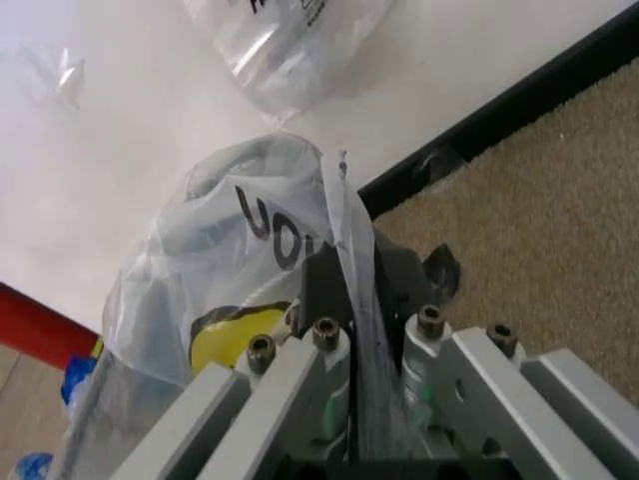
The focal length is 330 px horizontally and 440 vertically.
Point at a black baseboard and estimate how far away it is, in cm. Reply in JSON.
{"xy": [611, 47], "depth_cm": 35.4}
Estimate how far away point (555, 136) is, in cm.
38.1
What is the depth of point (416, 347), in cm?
8.8
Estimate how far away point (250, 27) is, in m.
0.323
